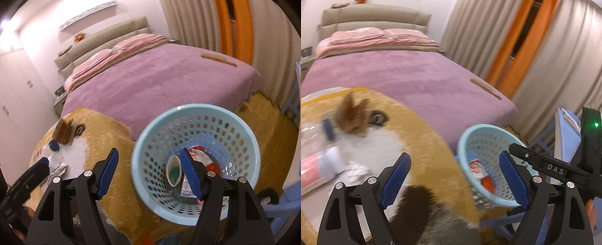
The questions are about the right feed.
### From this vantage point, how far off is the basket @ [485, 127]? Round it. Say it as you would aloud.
Forty centimetres

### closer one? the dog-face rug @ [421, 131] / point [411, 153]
Point [411, 153]

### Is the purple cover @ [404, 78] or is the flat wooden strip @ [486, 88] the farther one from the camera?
The flat wooden strip

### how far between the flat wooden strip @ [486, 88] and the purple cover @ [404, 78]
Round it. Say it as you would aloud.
Seventy-two centimetres

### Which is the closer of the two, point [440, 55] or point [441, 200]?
Point [441, 200]

